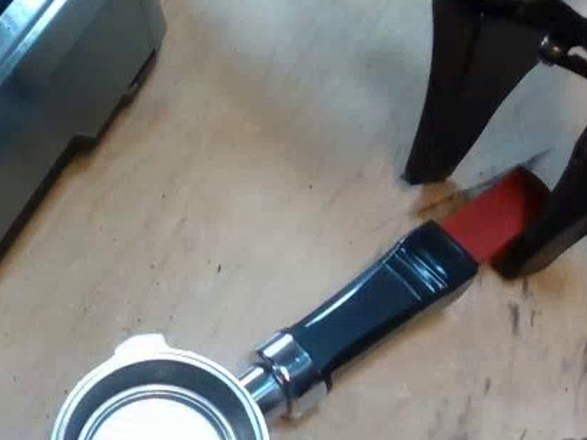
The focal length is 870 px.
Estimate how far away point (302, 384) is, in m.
0.269
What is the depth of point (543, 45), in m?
0.278
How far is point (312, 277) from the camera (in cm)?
31.8
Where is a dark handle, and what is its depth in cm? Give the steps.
Position in the image: (425, 271)
Opposite edges: (362, 273), (402, 324)
Apparent span = √((402 - 362)² + (324 - 273)²) = 65 px
Actual span ≈ 2.1 cm
Depth = focal length · actual span / apparent span = 870 · 2.1 / 65 = 28.1 cm
